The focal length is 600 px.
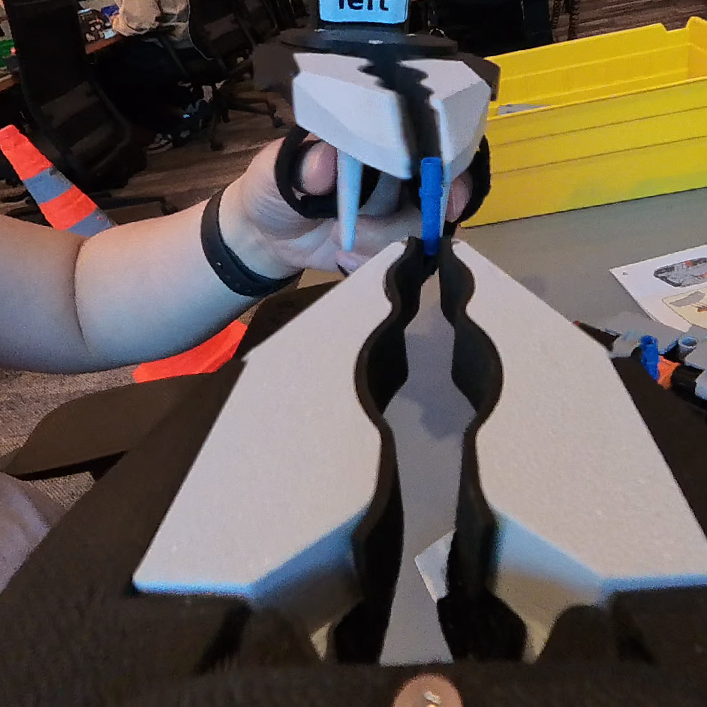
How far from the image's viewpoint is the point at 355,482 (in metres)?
0.078

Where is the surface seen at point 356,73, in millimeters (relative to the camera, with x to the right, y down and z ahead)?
(2, -87, 179)

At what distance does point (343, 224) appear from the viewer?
0.194m

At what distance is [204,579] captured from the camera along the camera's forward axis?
7.0cm

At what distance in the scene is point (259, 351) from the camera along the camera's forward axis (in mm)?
101

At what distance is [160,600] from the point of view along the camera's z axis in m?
0.069

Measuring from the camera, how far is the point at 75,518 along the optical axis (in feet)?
0.259

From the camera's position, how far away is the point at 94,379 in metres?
1.907

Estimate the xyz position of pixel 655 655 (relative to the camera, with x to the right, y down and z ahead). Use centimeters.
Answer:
(2.9, 2.8, 5.8)

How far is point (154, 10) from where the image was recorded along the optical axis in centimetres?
311.4

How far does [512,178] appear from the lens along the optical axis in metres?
0.499
